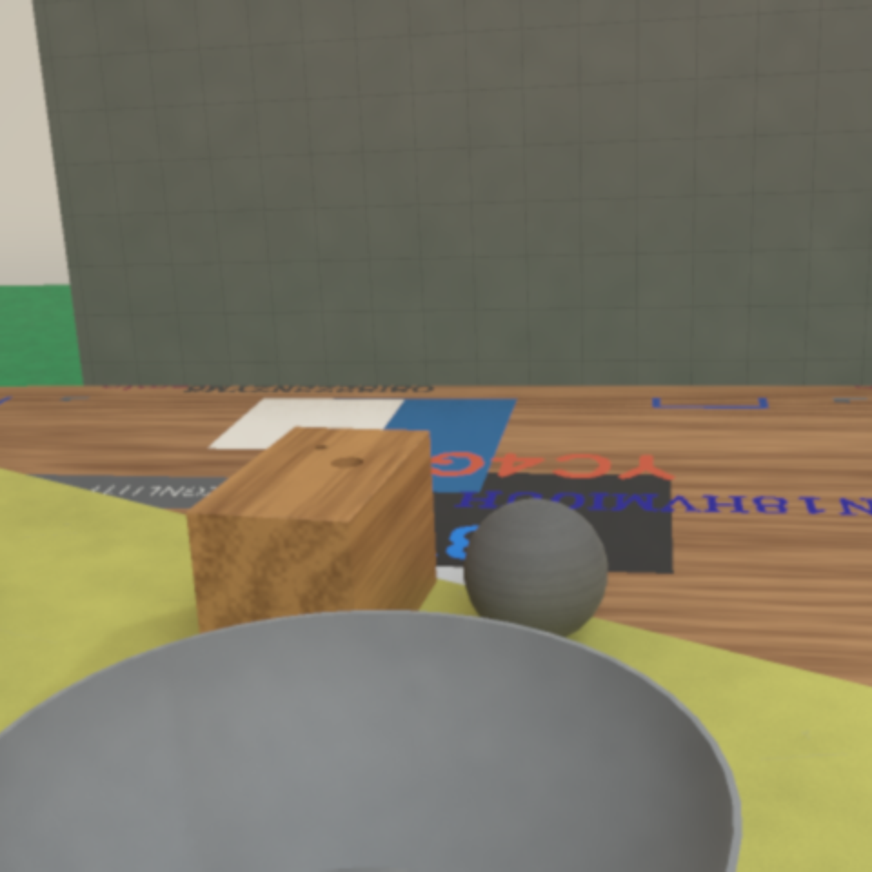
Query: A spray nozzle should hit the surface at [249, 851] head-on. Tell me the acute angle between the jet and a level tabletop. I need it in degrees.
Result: 45
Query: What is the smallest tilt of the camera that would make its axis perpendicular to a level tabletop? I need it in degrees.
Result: 73
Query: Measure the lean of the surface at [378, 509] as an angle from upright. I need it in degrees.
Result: 0
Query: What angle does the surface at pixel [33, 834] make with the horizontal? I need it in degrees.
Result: 64
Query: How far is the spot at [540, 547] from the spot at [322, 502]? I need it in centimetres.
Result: 5.8
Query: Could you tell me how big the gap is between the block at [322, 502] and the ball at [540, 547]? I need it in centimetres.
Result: 1.8
